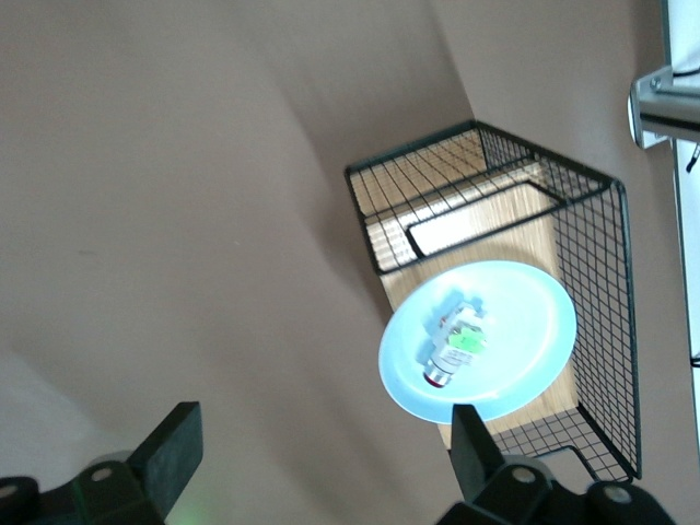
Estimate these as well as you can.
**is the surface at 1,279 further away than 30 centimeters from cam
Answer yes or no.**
yes

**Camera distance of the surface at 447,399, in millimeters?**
~433 millimeters

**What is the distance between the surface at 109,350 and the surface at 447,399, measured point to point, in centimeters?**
~44.0 centimeters

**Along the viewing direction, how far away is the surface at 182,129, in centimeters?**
~44.6 centimeters

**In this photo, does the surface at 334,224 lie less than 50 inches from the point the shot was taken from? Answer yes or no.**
yes

